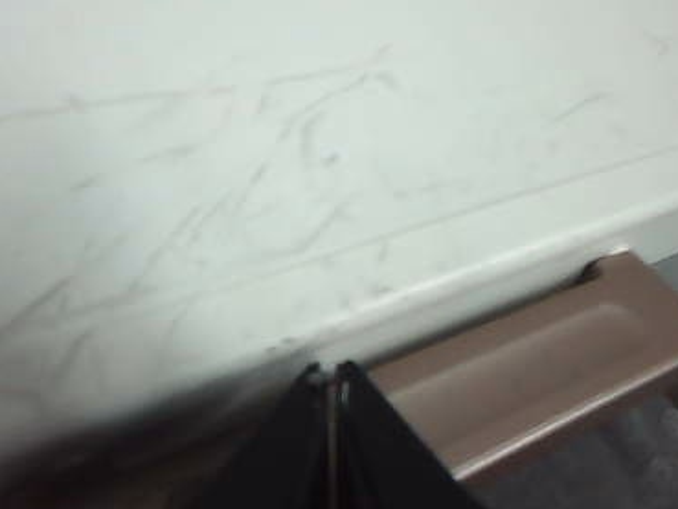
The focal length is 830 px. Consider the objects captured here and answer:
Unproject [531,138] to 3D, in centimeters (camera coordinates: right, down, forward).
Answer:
(4.1, -2.5, 17.6)

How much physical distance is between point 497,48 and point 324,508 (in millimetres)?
122

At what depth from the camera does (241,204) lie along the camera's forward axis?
14.2 centimetres

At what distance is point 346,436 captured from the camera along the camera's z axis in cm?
10.4

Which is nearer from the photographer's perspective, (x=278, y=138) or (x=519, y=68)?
(x=278, y=138)

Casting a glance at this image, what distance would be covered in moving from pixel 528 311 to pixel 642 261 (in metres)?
0.035

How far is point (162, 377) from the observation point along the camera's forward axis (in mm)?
122

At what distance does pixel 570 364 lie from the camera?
158 millimetres

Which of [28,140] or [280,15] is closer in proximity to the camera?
[28,140]

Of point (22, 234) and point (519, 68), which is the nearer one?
point (22, 234)

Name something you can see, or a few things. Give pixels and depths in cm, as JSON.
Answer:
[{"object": "cream-white steamer", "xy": [212, 78], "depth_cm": 15.9}]

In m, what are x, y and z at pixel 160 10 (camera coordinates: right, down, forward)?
(-0.037, -0.050, 0.168)

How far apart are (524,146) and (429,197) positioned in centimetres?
3.0

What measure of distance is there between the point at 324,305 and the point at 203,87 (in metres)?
0.052

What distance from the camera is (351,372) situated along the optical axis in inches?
4.53

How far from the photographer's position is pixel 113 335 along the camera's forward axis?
0.121 m

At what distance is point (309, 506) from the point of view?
10.0cm

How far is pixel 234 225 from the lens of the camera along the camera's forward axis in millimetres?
139
